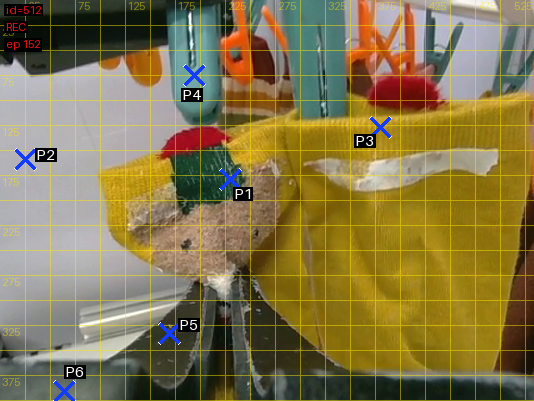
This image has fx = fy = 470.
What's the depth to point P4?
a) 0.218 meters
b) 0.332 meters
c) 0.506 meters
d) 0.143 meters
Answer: d
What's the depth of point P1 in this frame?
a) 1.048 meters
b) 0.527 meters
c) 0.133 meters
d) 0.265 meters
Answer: c
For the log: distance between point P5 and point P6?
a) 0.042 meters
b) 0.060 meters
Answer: b
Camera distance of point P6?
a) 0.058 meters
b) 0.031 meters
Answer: b
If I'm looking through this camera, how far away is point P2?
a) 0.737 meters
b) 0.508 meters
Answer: b
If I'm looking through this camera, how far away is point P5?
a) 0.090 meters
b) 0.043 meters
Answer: a
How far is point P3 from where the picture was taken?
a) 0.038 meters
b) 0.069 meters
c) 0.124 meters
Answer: c
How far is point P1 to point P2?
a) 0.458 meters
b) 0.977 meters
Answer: a
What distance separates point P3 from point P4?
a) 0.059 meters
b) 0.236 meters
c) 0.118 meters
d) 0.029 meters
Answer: a
